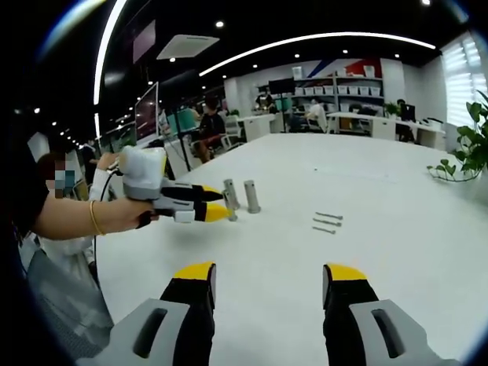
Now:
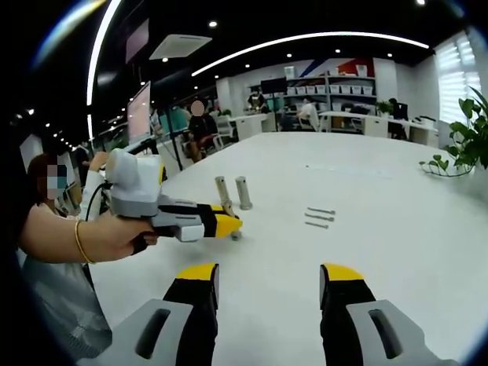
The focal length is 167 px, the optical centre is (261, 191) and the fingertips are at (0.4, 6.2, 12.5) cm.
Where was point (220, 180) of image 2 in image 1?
[228, 183]
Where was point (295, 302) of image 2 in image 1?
[299, 304]
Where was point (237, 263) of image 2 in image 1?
[243, 265]
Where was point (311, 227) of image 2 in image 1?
[318, 232]
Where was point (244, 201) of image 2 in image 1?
[253, 205]
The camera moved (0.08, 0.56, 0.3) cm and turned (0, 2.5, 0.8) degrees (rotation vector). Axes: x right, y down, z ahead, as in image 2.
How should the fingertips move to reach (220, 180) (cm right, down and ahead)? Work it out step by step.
In image 1: (228, 183)
Lens distortion: small
Corrected for the turn = (228, 183) rotated by (0, -2.5, -0.8) degrees = (220, 183)
Disparity in y = 183 − 180 = 3 px, too small to triangulate
Depth by eye ≈ 32.2 cm
Right of the camera ≈ -8.1 cm
Down from the camera ≈ -2.3 cm
Offset = (right, down, depth) − fingertips = (-8.1, -2.3, 32.2) − (0.4, 6.2, 12.5) = (-8.5, -8.5, 19.7) cm
Between the fingers? no
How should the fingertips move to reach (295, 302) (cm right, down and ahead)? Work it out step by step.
In image 1: (299, 304)
Lens distortion: too large to triangulate
Depth by eye ≈ 15.3 cm
Right of the camera ≈ 3.8 cm
Down from the camera ≈ 12.4 cm
Offset = (right, down, depth) − fingertips = (3.8, 12.4, 15.3) − (0.4, 6.2, 12.5) = (3.4, 6.2, 2.8) cm
Between the fingers? no
